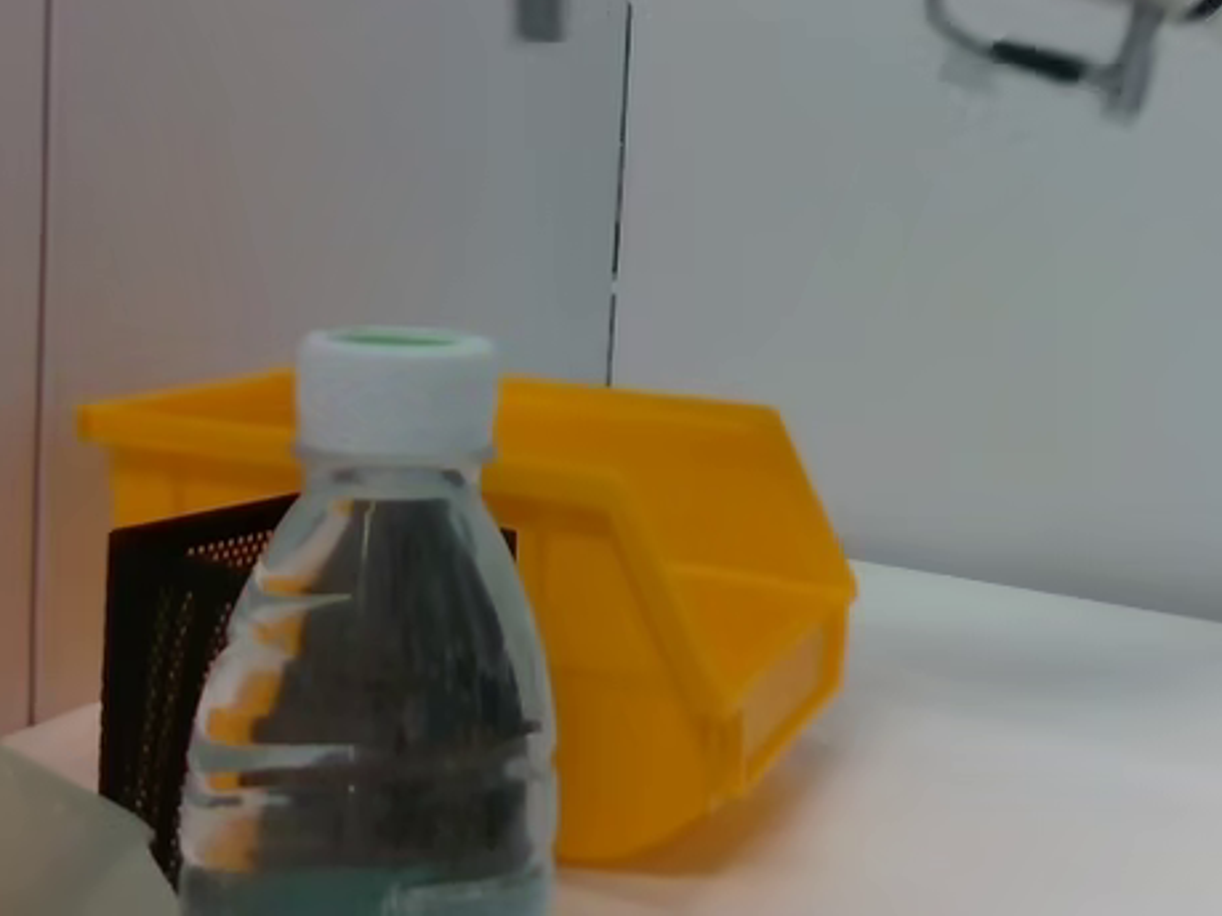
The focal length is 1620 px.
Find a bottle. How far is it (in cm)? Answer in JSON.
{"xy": [374, 722], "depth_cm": 25.4}
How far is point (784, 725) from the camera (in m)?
0.516
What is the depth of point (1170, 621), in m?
0.790
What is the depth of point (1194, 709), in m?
0.667
